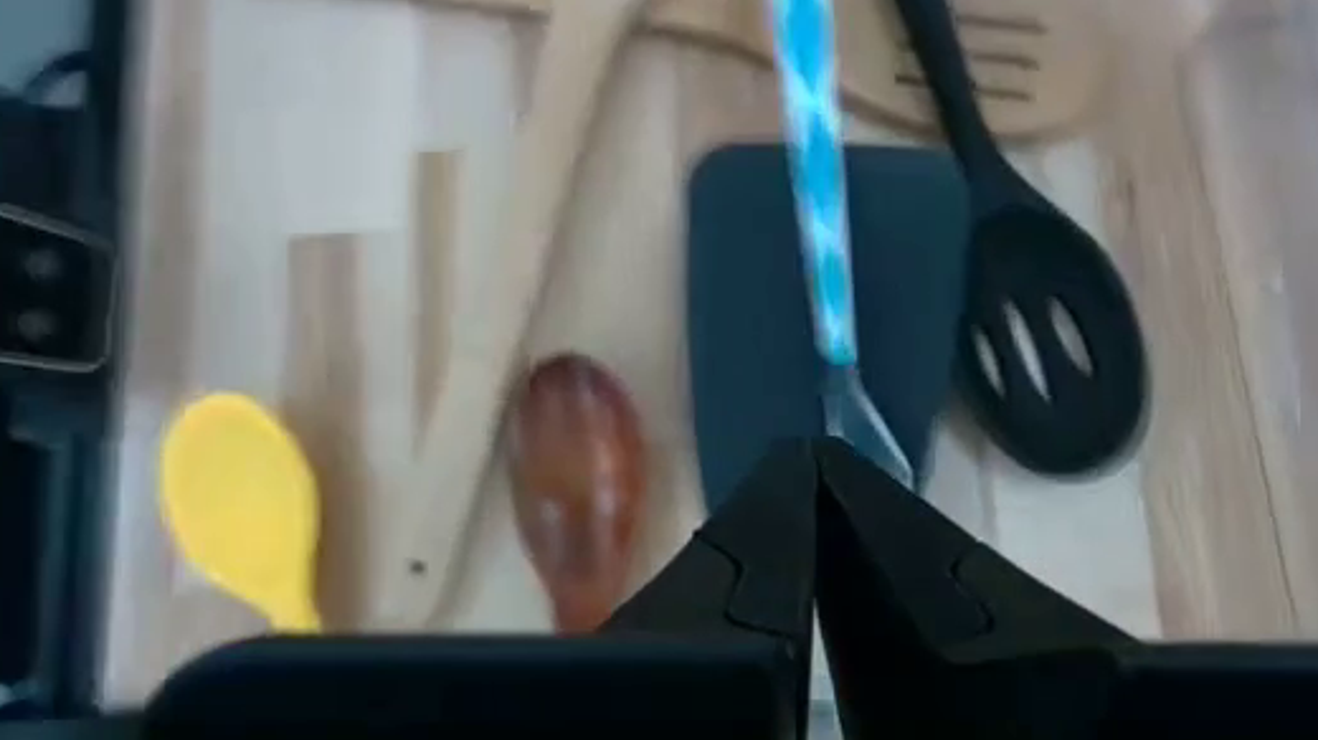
Prompt: With a horizontal ruler's zero at the left edge of the photo, which has the larger reading, the black slotted spoon at (1063, 421) or the yellow spoon at (239, 503)?
Response: the black slotted spoon

Prompt: Passing an item from the spot of the black slotted spoon at (1063, 421) to the spot of the yellow spoon at (239, 503), which image direction does it move: right or left?
Response: left

